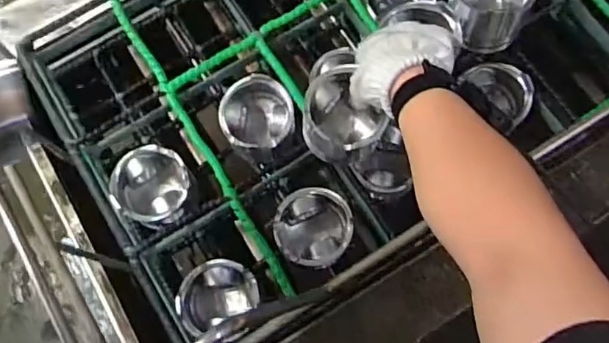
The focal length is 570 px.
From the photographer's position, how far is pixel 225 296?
697 mm

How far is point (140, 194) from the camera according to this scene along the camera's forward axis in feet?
2.372

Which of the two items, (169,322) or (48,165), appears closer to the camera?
(169,322)

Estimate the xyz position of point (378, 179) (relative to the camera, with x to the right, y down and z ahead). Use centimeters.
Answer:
(9.1, 0.9, 69.8)

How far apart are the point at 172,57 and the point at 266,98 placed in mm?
170

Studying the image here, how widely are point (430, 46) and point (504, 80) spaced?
9.49 inches

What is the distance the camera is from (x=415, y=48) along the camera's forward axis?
1.826 ft

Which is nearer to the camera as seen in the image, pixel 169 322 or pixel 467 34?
pixel 169 322

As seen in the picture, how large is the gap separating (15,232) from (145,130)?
0.382 meters

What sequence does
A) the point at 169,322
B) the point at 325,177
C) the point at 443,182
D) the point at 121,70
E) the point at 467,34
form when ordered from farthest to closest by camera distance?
the point at 121,70 > the point at 325,177 > the point at 467,34 > the point at 169,322 > the point at 443,182

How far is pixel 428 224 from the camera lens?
0.462 metres

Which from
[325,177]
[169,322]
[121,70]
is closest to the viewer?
[169,322]

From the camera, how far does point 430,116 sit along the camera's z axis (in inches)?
18.90

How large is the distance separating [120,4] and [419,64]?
0.446 m

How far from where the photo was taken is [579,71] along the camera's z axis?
824 millimetres

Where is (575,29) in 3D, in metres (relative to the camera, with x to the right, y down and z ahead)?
(0.381, -0.200, 0.798)

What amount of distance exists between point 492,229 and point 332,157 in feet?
0.894

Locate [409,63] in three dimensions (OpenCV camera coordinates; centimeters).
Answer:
(9.5, -9.8, 51.7)

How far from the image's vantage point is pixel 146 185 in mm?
728

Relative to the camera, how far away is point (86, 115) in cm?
94.7

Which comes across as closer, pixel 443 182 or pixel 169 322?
pixel 443 182

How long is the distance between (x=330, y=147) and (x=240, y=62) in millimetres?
232

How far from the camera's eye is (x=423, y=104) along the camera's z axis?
19.31 inches
